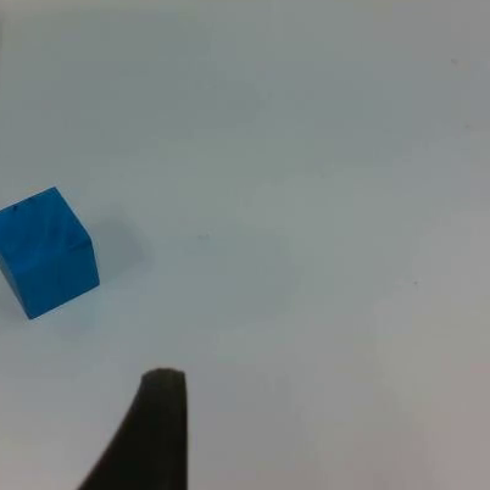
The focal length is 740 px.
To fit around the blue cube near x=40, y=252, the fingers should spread 0.052 m.
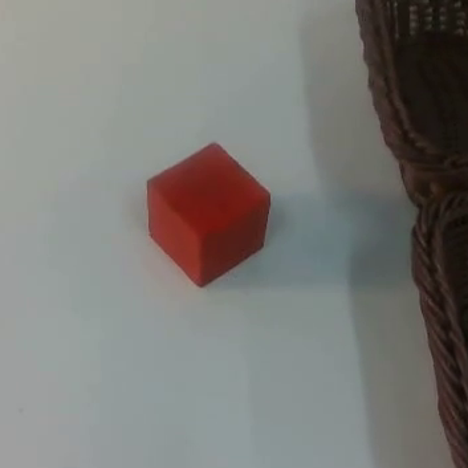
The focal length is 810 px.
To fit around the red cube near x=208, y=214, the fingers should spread 0.066 m.
